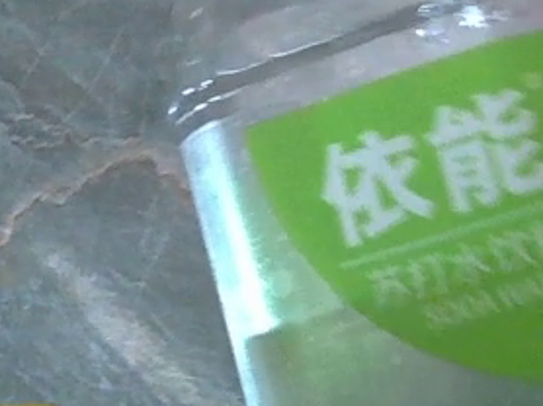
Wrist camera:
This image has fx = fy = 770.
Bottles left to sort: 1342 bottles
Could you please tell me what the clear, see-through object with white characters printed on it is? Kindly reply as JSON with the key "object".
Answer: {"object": "bottle"}
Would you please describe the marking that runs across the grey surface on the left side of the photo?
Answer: A jagged, brownish vein-like line
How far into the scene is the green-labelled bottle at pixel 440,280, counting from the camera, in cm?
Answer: 8.2
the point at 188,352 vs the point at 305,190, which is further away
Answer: point at 188,352
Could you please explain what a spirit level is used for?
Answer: A spirit level is used to check whether a surface is perfectly horizontal or vertical.
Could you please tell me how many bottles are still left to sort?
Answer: 1342 bottles
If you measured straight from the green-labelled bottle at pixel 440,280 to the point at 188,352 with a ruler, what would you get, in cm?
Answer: 8.3
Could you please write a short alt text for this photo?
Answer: A close-up of a clear plastic bottle with a green label against a grey, stone-like surface.
